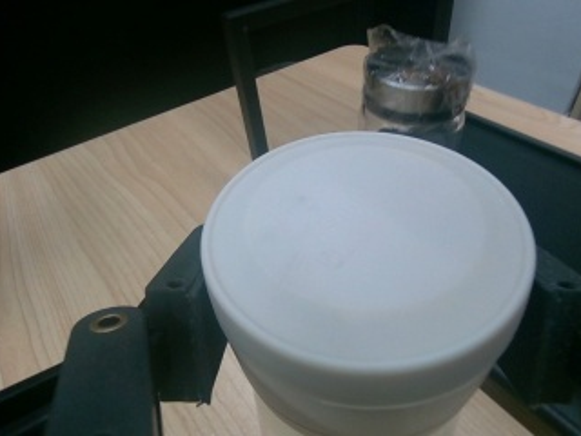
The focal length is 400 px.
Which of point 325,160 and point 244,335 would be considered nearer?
point 244,335

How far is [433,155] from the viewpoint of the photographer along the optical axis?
0.283ft

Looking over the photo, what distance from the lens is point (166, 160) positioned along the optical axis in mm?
388

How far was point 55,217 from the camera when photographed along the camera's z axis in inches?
13.32

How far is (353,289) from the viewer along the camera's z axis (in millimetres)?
64

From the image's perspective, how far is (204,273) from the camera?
71 mm

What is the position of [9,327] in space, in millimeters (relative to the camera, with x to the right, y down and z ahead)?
(-174, 68, 255)

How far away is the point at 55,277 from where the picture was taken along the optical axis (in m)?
0.284

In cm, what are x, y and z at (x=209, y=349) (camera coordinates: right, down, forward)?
(-1.6, 2.6, 7.8)

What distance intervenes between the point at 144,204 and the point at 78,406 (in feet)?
0.997

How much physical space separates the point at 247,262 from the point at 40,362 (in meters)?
0.224

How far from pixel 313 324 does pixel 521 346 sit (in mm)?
46

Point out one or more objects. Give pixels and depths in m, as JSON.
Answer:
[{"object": "lid", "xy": [367, 264], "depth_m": 0.067}]

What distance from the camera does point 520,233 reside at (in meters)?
0.069

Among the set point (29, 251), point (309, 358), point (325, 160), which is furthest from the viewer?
point (29, 251)

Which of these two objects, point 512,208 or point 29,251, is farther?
point 29,251

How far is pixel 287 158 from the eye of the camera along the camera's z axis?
0.294 ft

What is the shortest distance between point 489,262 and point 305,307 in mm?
32
